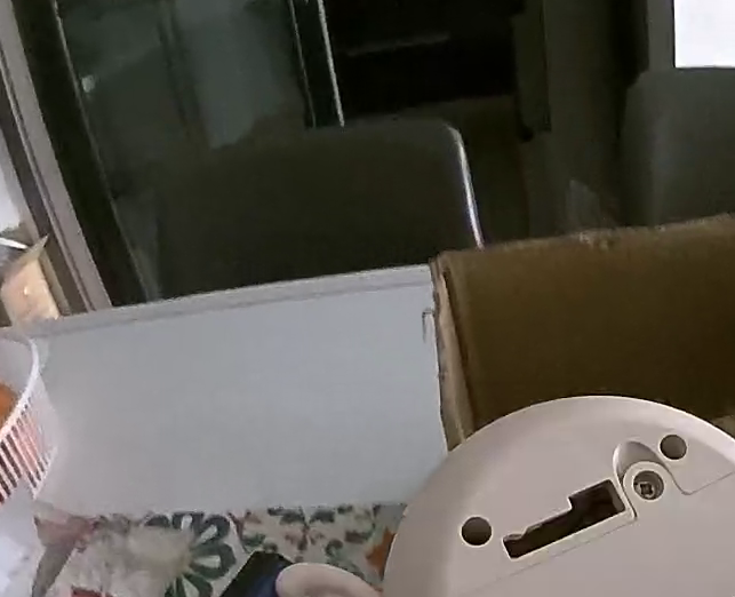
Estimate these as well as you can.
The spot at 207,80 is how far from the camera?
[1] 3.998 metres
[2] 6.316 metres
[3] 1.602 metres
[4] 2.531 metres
3

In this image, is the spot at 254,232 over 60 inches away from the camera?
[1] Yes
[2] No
2

